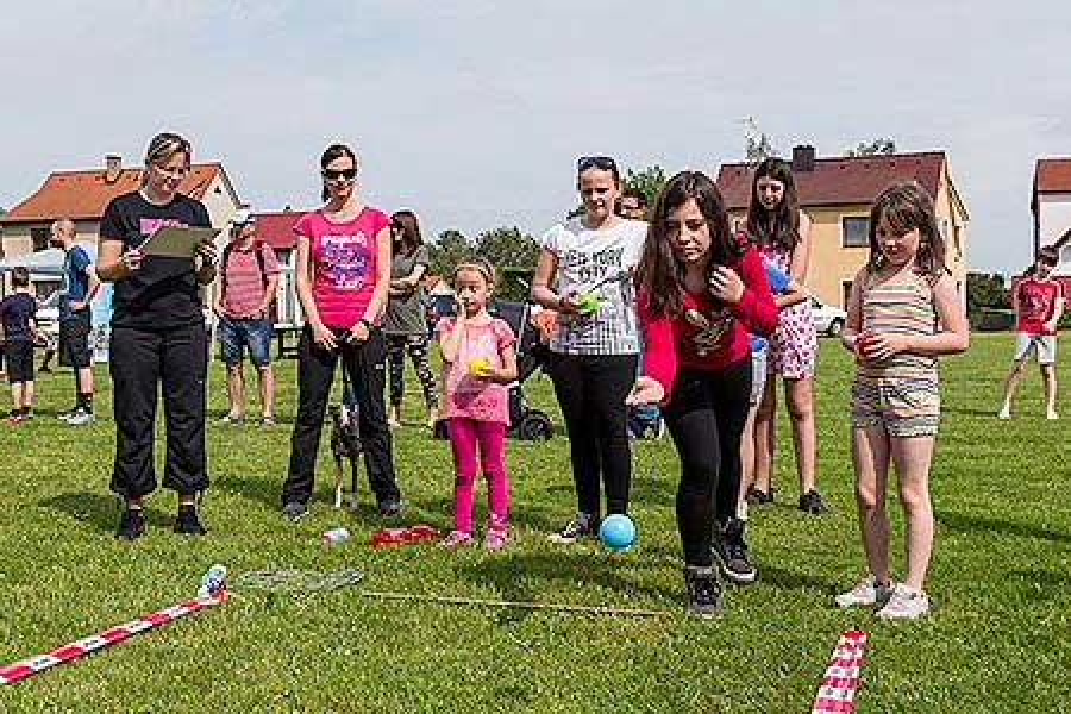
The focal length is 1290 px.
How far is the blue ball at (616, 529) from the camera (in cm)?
494.5
